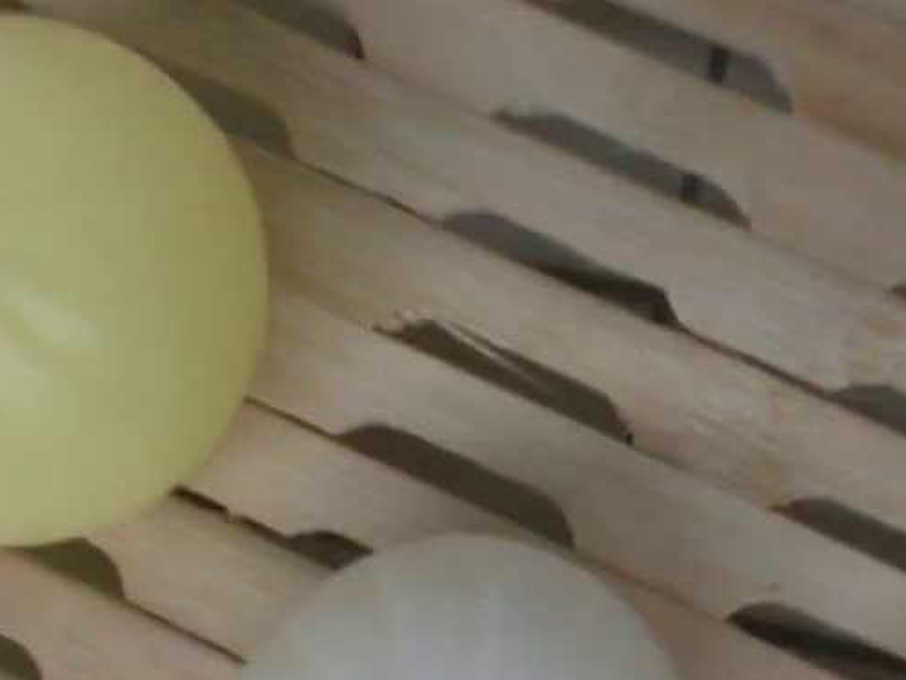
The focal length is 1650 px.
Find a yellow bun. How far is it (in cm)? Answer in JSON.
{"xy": [8, 297], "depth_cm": 17.0}
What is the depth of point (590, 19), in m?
0.199
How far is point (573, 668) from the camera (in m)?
0.164
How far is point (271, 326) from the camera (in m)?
0.199
